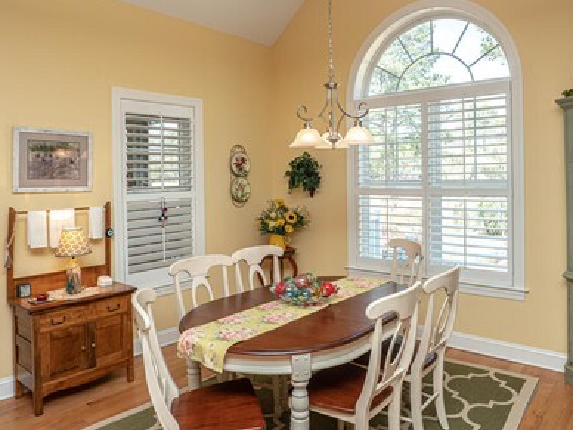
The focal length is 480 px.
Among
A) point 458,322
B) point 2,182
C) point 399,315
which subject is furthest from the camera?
point 458,322

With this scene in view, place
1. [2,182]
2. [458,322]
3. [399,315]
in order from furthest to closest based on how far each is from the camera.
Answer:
[458,322] > [2,182] > [399,315]

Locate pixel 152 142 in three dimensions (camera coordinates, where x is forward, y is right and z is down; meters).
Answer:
(4.44, -1.24, -0.68)

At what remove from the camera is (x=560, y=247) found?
368 centimetres

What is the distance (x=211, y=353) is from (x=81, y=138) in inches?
96.7

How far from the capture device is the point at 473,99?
4082 mm

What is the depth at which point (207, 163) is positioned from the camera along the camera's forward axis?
493 cm

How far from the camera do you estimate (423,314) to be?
15.1 ft

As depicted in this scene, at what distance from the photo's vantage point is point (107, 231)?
400 centimetres

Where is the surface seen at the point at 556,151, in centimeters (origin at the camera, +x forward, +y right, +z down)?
(365, 211, -50)

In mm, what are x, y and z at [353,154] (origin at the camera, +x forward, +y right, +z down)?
(4921, 703, -633)

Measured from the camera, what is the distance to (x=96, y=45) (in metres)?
4.00

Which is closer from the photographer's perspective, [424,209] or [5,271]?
[5,271]

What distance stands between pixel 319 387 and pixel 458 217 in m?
2.38

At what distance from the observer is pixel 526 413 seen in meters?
3.10

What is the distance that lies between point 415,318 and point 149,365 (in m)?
1.27

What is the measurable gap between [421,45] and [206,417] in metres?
3.78

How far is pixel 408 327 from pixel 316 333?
457 millimetres

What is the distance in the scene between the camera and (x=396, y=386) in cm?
241

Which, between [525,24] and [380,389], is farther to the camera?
[525,24]

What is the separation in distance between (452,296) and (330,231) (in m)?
2.51

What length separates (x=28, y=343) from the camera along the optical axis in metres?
3.40
